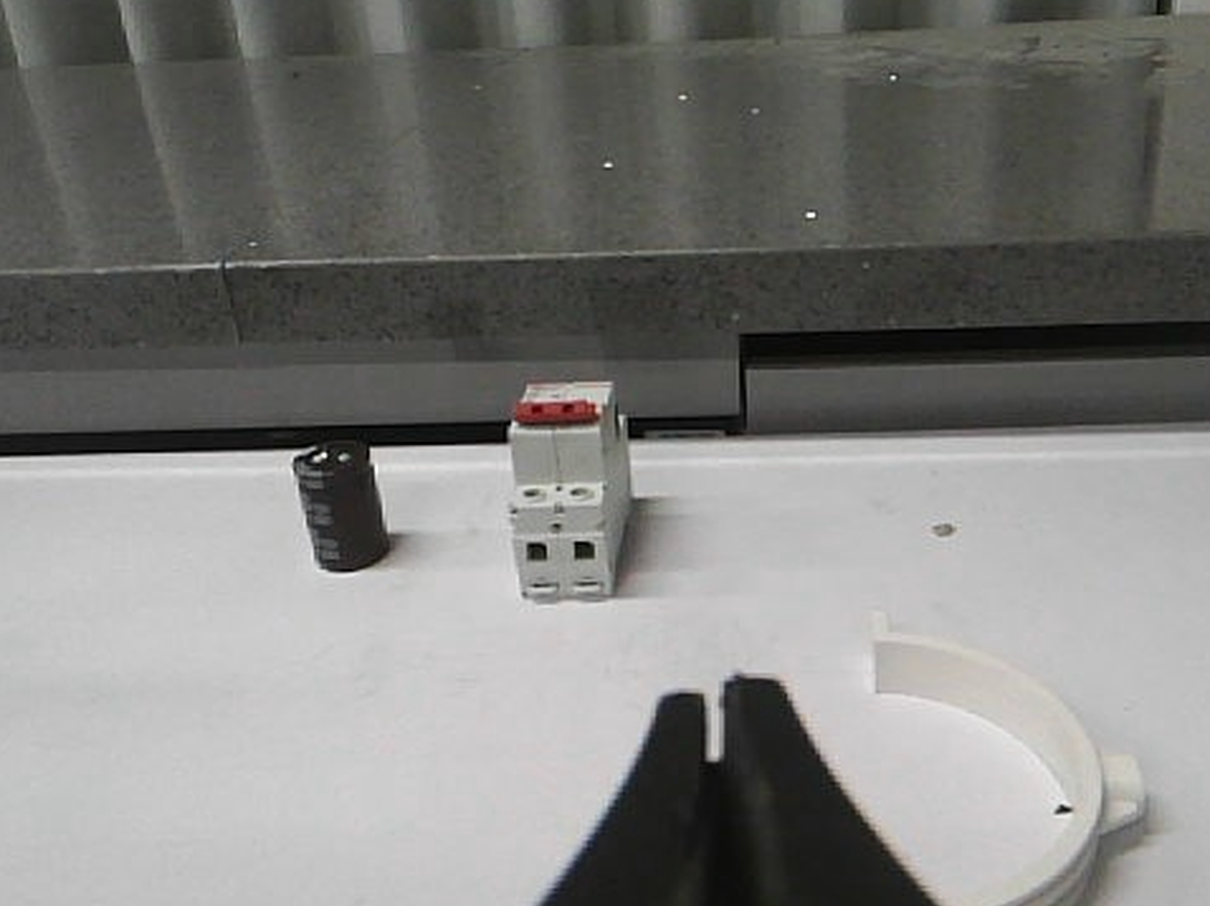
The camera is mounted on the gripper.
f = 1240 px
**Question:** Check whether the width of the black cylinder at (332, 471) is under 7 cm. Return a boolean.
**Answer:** true

